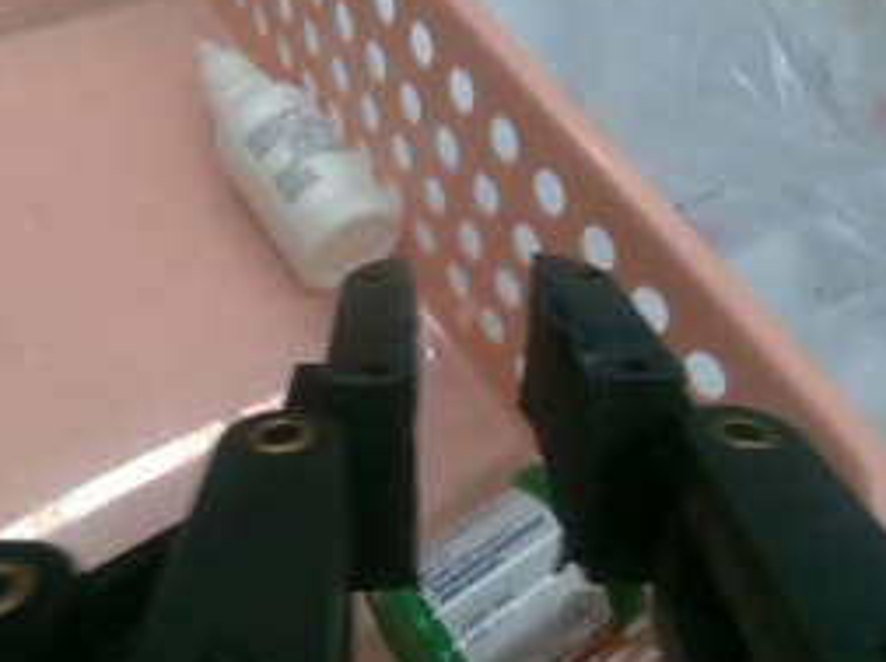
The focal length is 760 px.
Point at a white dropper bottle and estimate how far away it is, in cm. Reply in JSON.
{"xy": [292, 162], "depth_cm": 18.8}
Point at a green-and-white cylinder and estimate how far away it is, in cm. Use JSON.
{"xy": [495, 600], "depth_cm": 13.8}
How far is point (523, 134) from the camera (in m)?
0.144
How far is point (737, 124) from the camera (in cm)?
25.7
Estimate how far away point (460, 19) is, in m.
0.146
